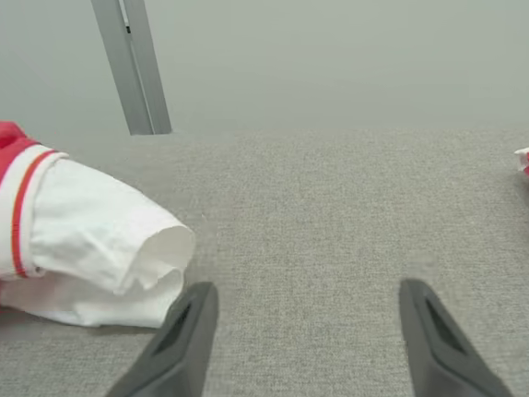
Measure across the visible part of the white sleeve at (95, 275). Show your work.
Actual span ≈ 7.2 cm
Opposite edges: (78, 324), (127, 186)
Span in pixels = √((127 − 78)² + (324 − 186)²) = 146 px
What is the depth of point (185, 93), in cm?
75.3
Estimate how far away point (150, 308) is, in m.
0.218
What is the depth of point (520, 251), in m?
0.259
